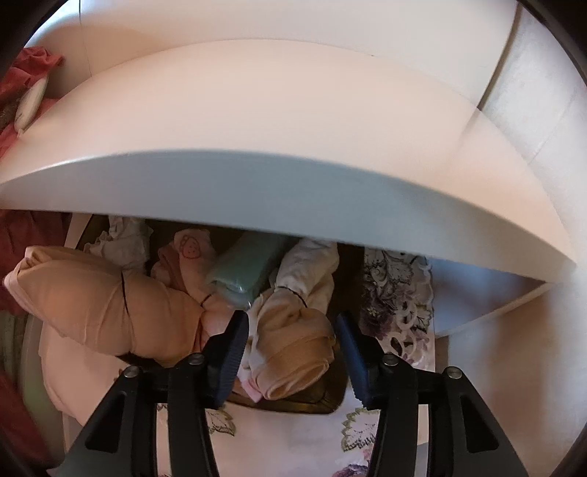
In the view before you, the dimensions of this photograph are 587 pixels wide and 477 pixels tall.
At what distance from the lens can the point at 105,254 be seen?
16.2 centimetres

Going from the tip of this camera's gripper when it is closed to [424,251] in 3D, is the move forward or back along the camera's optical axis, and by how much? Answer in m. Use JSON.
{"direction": "back", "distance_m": 0.045}

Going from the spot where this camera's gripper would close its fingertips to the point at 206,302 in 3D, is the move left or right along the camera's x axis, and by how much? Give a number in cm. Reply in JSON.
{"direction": "left", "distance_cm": 7.1}

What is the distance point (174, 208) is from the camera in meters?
0.075

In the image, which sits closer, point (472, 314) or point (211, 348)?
point (211, 348)

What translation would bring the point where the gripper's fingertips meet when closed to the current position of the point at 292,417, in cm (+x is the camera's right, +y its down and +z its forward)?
(0.1, 12.7, 3.8)

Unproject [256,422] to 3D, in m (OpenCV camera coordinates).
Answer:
(-0.031, 0.167, 0.161)

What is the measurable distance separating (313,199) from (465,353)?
0.266 m

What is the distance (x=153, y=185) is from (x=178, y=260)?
14.0 cm

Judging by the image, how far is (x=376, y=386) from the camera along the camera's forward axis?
65 mm

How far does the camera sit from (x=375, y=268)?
0.847 feet

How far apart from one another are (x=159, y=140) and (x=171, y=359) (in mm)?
169

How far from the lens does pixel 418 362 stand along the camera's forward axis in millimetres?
200

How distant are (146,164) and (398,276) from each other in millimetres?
277

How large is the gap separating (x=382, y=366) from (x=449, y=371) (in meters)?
0.030

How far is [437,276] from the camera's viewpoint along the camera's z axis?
222 millimetres

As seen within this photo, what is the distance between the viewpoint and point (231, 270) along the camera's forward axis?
0.176 m

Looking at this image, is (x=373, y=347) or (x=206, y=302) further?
(x=206, y=302)

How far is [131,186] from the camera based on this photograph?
66mm

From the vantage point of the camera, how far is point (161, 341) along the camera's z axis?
0.152 m

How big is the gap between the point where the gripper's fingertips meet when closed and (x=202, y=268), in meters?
0.097

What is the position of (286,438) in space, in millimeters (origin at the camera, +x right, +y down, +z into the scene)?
(-3, 184, 154)

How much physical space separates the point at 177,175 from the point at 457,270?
0.255 m

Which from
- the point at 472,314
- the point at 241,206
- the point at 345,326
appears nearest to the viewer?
the point at 241,206

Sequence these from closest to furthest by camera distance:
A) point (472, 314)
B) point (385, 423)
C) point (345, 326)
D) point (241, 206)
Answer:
point (385, 423) → point (241, 206) → point (345, 326) → point (472, 314)

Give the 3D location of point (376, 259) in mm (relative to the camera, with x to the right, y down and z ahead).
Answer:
(108, 18, 264)

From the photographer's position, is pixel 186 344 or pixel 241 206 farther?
pixel 186 344
